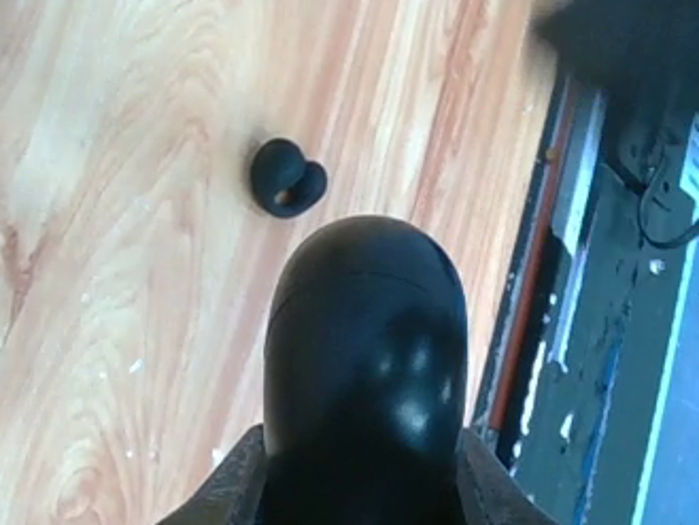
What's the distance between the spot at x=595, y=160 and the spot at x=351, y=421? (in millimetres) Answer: Around 374 mm
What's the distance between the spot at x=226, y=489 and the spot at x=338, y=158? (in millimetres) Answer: Around 219 mm
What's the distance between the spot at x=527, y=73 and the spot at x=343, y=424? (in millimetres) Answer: Around 326 mm
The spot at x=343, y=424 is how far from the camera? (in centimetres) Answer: Around 9.9 cm
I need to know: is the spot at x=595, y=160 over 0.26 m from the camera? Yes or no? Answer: Yes
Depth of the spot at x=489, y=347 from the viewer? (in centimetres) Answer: Around 38.7 cm
